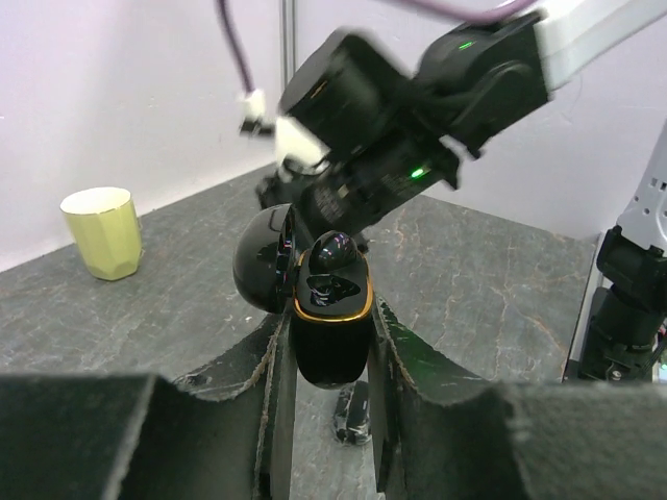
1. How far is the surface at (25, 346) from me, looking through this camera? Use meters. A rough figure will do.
0.46 meters
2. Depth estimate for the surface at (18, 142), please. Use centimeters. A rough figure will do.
57 centimeters
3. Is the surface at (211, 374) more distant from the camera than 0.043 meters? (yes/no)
yes
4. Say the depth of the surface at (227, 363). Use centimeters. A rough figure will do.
9 centimeters
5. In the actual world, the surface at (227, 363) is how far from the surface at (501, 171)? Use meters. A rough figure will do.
0.80 meters
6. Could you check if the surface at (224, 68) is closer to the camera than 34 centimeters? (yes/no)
no
